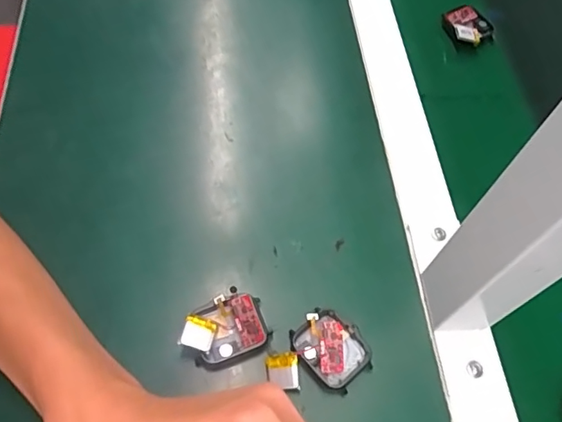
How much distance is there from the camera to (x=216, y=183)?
372 mm

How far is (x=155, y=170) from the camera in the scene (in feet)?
1.231

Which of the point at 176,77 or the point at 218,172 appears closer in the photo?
the point at 218,172

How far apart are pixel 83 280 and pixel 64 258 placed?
0.067 feet

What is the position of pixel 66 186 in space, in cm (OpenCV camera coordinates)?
(-15.4, -1.7, 36.6)

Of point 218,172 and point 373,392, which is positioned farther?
point 373,392

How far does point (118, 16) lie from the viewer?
455 millimetres

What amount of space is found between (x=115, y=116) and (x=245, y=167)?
382 millimetres

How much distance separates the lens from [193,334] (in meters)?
0.302

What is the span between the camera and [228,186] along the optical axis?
0.371m

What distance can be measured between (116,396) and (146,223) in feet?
0.445

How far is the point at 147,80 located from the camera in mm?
425

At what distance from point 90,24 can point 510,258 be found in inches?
15.49

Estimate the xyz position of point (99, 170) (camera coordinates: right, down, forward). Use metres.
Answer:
(-0.134, -0.030, 0.376)

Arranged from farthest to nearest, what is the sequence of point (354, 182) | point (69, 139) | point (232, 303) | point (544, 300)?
point (354, 182), point (69, 139), point (544, 300), point (232, 303)

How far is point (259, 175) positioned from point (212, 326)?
0.495m

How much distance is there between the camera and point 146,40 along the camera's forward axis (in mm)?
446

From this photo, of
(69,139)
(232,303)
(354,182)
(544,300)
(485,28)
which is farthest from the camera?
(354,182)

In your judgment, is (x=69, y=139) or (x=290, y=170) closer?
(x=69, y=139)

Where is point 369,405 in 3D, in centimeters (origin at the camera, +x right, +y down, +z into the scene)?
(13.9, 30.6, 80.0)

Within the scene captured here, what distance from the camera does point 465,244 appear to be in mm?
277

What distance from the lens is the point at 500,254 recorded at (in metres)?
0.244

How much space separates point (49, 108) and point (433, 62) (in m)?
0.335
